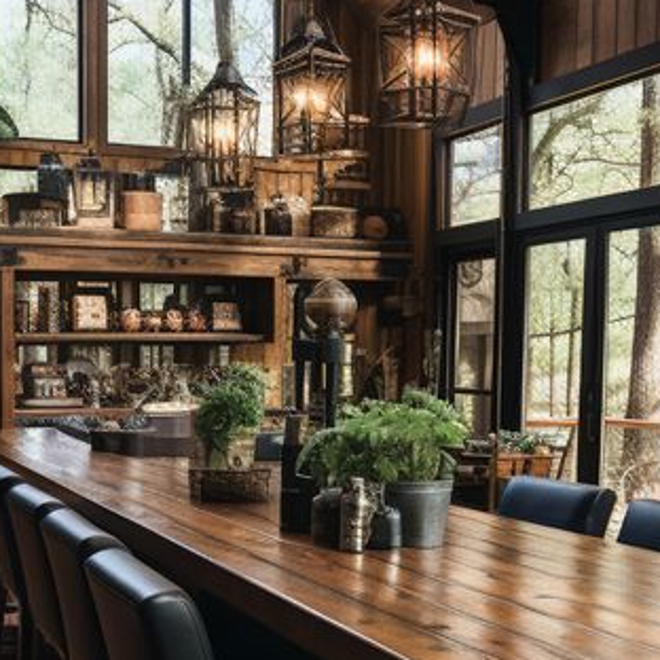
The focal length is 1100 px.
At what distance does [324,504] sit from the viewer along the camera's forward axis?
9.05ft

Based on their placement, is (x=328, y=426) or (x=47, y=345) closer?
(x=328, y=426)

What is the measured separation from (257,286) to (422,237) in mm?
1467

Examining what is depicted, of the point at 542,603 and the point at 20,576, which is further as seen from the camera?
the point at 20,576

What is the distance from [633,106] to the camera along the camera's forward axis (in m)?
7.72

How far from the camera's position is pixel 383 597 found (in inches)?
85.9

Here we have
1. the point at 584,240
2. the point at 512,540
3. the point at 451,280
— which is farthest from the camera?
the point at 451,280

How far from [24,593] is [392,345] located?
690 cm

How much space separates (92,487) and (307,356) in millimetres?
849

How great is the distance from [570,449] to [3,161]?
16.1 ft

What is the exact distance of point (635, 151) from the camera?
764cm

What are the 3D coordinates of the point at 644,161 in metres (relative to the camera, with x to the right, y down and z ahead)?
(1.97, -1.05, 7.55)

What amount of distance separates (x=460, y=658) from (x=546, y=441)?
21.3ft

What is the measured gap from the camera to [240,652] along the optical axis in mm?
2766

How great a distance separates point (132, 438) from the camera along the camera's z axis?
508cm

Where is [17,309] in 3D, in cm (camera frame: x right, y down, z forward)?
(-244, -16, 847)

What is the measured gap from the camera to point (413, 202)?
9906mm

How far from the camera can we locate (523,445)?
7815mm

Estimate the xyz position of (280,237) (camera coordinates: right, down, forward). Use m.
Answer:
(-0.43, -0.75, 9.25)

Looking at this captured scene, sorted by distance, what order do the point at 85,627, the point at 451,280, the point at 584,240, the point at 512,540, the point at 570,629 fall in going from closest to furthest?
the point at 570,629 → the point at 85,627 → the point at 512,540 → the point at 584,240 → the point at 451,280

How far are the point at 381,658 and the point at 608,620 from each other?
1.68 feet

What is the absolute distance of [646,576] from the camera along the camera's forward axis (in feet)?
8.37

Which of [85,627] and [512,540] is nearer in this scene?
[85,627]
